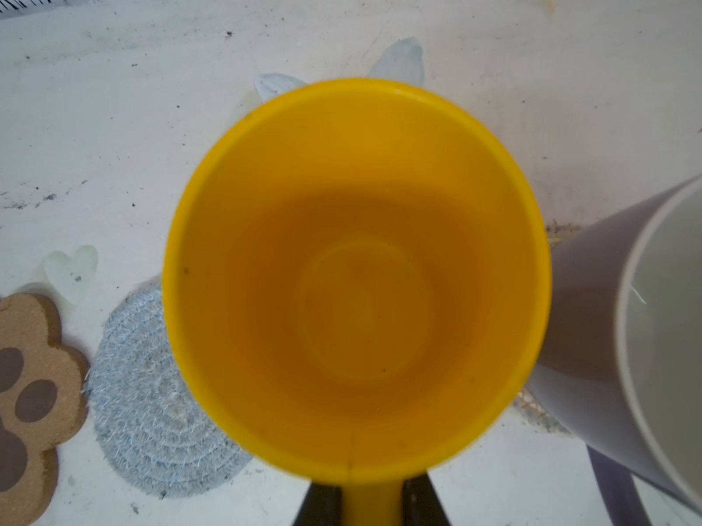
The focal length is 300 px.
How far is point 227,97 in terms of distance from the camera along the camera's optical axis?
7.70 inches

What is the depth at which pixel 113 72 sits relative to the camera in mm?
207

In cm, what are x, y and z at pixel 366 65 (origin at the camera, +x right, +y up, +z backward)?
(1.0, 11.4, -18.9)

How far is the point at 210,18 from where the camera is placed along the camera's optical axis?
0.207 meters

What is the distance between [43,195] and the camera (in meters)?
0.198

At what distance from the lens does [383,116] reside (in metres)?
0.076

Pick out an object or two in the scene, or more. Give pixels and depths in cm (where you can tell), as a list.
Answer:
- lavender cup (596, 328): 7.2 cm
- yellow cup (357, 273)

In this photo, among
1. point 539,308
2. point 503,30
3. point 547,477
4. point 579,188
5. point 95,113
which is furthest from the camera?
point 95,113

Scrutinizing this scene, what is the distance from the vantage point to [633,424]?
0.063 m

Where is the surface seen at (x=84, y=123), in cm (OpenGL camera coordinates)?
(-16.8, 8.3, -20.3)

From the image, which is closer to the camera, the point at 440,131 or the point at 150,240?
the point at 440,131

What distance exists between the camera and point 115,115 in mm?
202

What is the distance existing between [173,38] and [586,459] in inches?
13.29

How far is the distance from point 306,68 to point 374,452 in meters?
0.203

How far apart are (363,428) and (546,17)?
0.241 meters

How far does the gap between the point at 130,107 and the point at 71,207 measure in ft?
0.225

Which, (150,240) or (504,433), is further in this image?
(150,240)

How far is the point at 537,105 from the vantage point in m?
0.173
